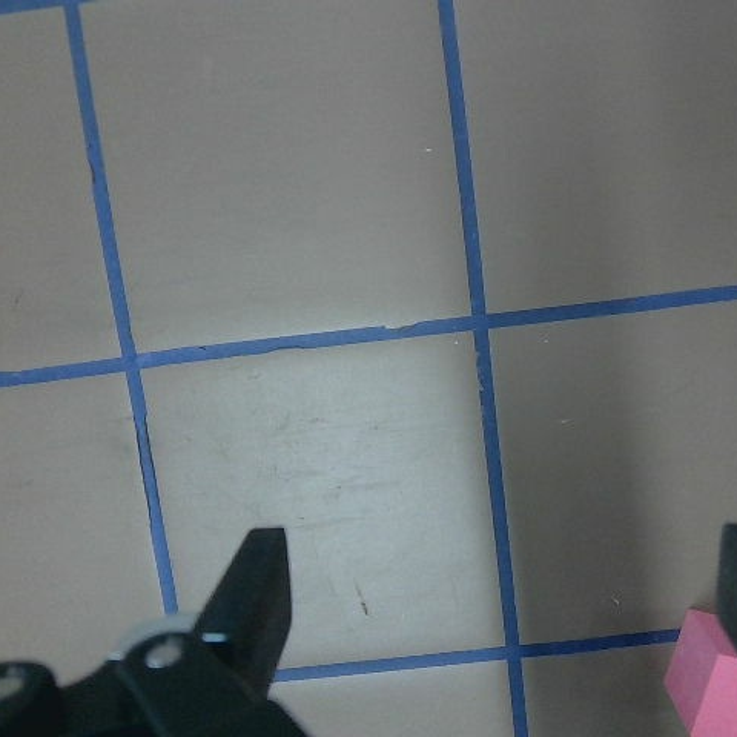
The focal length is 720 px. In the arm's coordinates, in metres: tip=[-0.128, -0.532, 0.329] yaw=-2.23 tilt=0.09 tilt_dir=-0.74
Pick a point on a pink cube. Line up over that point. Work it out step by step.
Pink cube: pixel (720, 702)
Where the gripper would land: (476, 368)
Error right in the image: about 0.149 m
Error up in the image: about -0.203 m
Image right, in the arm's axes = (cos(yaw), sin(yaw)) = (cos(-2.23), sin(-2.23)) = (-0.612, -0.790)
Image up, in the arm's axes = (-sin(yaw), cos(yaw)) = (0.790, -0.612)
Move = error right * image right + error up * image up = 0.149 * (-0.612, -0.790) + (-0.203) * (0.790, -0.612) = (-0.252, 0.007) m
New position = tip + move = (-0.128, -0.532) + (-0.252, 0.007) = (-0.380, -0.525) m
Length of the move = sqrt((-0.252)^2 + 0.007^2) = 0.252 m
Lined up already (within 0.02 m)? 0.252 >= 0.02, so no
